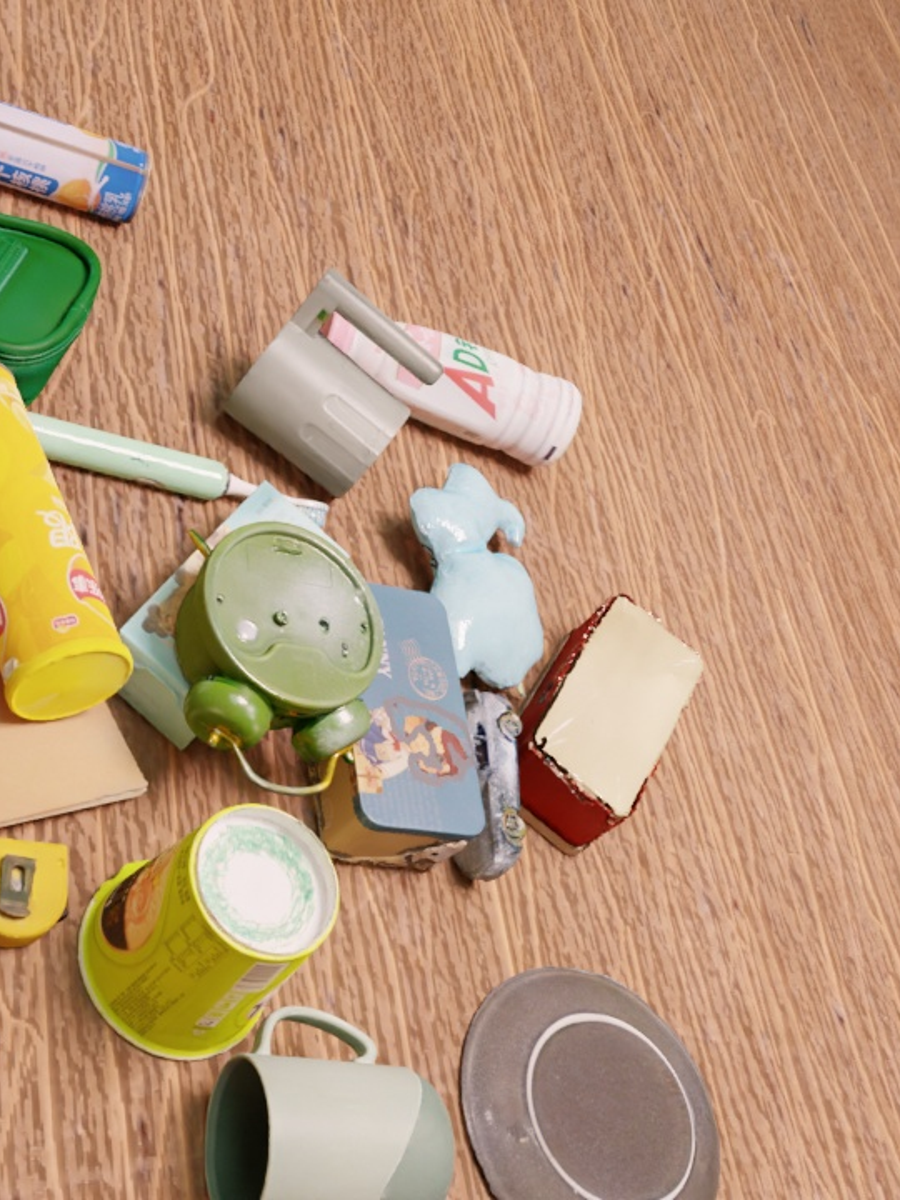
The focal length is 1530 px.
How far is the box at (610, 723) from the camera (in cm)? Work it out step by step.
Edges: (660, 622), (536, 831)
True span ≈ 16.0 cm
Apparent span = √((660 − 536)² + (831 − 622)²) = 243 px
Distance from the camera = focal length × true span / apparent span = 1530 × 16.0 / 243 = 100.7 cm
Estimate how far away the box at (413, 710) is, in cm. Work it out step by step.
Edges: (410, 590), (397, 866)
True span ≈ 16.9 cm
Apparent span = √((410 − 397)² + (866 − 590)²) = 276 px
Distance from the camera = focal length × true span / apparent span = 1530 × 16.9 / 276 = 93.7 cm
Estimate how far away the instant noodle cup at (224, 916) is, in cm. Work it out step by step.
Edges: (310, 829), (111, 1028)
True span ≈ 14.4 cm
Apparent span = √((310 − 111)² + (1028 − 829)²) = 281 px
Distance from the camera = focal length × true span / apparent span = 1530 × 14.4 / 281 = 78.4 cm
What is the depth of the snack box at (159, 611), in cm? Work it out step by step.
Edges: (278, 489), (138, 714)
True span ≈ 16.2 cm
Apparent span = √((278 − 138)² + (714 − 489)²) = 265 px
Distance from the camera = focal length × true span / apparent span = 1530 × 16.2 / 265 = 93.5 cm
